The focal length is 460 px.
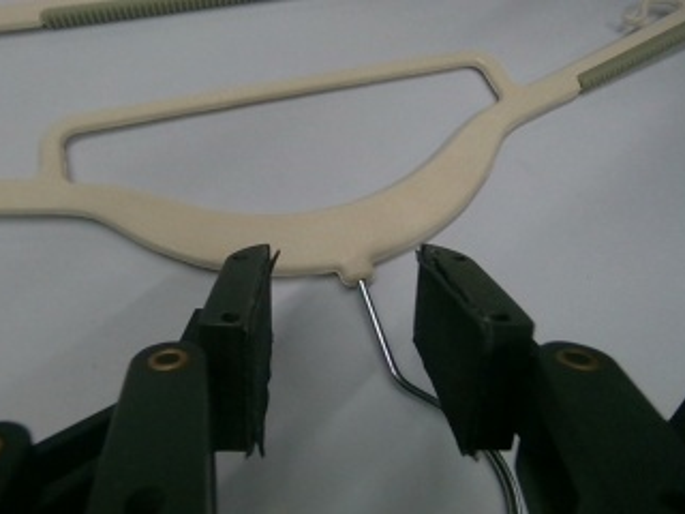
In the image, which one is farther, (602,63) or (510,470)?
(602,63)

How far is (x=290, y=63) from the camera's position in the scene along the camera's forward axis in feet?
0.527

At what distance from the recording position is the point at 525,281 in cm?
13.4

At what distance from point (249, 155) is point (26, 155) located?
6.6 centimetres

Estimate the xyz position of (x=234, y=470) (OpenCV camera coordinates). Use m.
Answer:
(-0.024, 0.047, 0.100)

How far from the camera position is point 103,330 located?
0.358ft

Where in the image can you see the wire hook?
[379, 333]

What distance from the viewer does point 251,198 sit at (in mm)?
133

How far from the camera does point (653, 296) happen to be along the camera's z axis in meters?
0.138

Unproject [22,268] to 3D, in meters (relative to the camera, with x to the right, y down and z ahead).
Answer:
(-0.084, 0.003, 0.113)

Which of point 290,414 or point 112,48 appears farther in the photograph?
point 112,48

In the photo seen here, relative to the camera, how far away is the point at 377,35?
0.568 feet

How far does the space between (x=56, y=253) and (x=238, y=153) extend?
59mm

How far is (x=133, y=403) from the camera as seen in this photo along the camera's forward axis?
0.054m

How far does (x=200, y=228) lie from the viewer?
12.4cm

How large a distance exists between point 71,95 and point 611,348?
17.5 cm

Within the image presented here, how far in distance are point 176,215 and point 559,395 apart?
0.330 feet

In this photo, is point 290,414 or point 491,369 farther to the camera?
point 290,414
